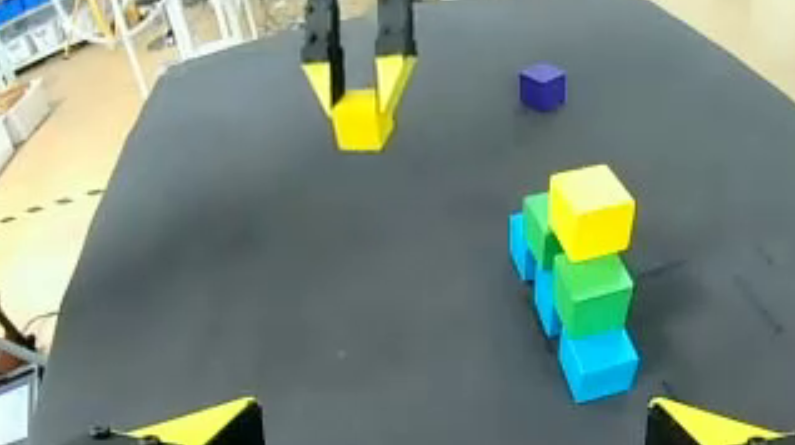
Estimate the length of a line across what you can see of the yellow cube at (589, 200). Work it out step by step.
Real span ≈ 4.0 cm
Opposite edges: (581, 168), (602, 252)
Span in the image = √((602 − 581)² + (252 − 168)²) = 87 px
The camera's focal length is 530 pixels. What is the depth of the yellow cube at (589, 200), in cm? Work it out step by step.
Distance = focal length × real span ÷ span in the image = 530 × 4.0 ÷ 87 = 24.4 cm
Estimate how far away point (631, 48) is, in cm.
54.7
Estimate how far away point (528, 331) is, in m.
0.285
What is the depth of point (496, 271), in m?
0.321
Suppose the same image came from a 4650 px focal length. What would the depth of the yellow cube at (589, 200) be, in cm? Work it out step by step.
Distance = focal length × real span ÷ span in the image = 4650 × 4.0 ÷ 87 = 213.8 cm
